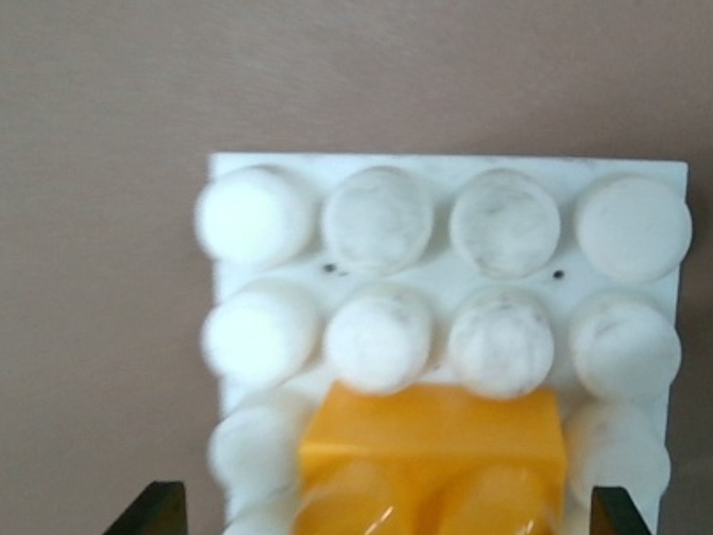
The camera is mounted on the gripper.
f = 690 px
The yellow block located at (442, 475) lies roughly 2.0 centimeters from the fingertips.
